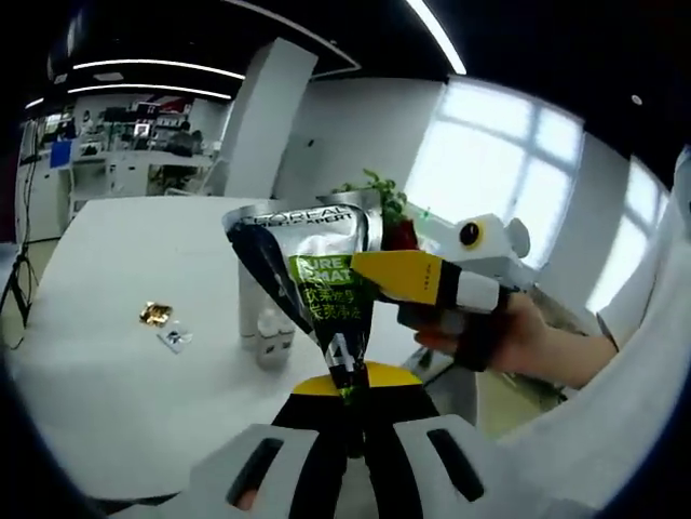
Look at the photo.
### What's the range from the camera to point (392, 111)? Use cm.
roughly 245.9 centimetres

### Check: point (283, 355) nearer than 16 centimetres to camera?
no

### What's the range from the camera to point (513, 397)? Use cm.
roughly 130.6 centimetres

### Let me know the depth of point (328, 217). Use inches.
roughly 5.2 inches

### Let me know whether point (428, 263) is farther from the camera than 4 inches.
yes

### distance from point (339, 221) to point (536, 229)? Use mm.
roughly 2442 millimetres

